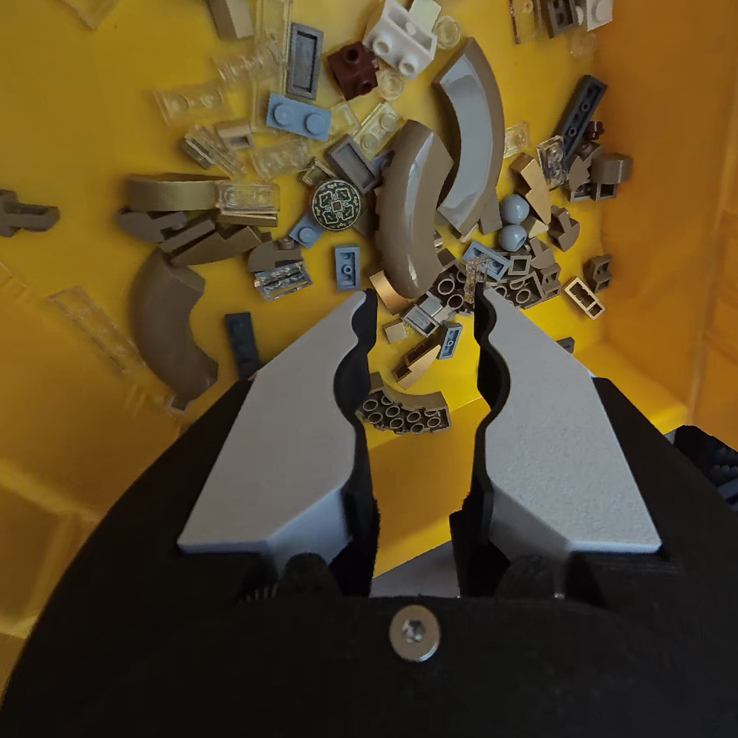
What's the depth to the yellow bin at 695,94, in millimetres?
96 millimetres
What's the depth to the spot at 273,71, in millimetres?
109 millimetres
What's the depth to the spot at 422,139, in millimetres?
115 millimetres
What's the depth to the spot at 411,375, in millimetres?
178 millimetres
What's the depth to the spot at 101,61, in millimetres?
105 millimetres
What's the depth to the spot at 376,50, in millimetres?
104 millimetres
